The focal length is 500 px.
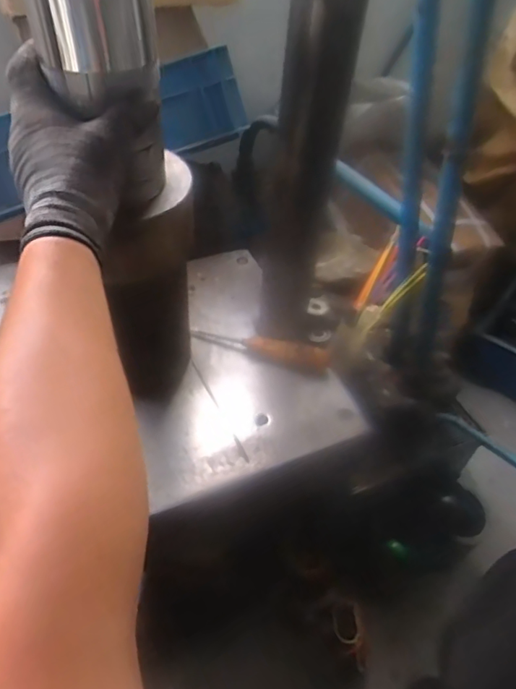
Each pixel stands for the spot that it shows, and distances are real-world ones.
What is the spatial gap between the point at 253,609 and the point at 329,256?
1.993 ft

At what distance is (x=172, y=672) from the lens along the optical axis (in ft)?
2.33

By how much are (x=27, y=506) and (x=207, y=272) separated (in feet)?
1.98

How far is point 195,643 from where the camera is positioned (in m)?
0.74

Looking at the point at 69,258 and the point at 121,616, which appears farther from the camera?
the point at 69,258

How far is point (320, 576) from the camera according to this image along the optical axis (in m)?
0.82

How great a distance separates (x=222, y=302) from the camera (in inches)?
29.41

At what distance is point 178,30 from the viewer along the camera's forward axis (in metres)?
0.77

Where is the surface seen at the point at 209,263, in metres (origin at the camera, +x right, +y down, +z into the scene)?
(-0.076, -0.128, 0.799)

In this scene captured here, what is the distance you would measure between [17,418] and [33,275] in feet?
0.36

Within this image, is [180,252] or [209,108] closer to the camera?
[180,252]

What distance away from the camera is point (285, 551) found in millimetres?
822

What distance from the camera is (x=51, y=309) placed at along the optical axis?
11.75 inches

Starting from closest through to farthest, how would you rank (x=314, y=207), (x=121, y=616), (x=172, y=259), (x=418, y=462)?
(x=121, y=616), (x=172, y=259), (x=314, y=207), (x=418, y=462)

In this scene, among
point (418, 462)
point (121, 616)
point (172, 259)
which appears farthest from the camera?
point (418, 462)

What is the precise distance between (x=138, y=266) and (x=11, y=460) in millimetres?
267

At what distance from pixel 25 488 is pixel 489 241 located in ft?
3.65

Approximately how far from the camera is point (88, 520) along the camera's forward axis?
211 millimetres

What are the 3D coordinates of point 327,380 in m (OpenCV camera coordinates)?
(0.091, 0.047, 0.653)

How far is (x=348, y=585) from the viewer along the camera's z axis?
2.698 feet

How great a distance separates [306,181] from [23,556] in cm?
43.7

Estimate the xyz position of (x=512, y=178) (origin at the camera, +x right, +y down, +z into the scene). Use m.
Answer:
(0.581, -0.380, 1.146)

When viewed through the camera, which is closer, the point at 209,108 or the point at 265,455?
the point at 265,455
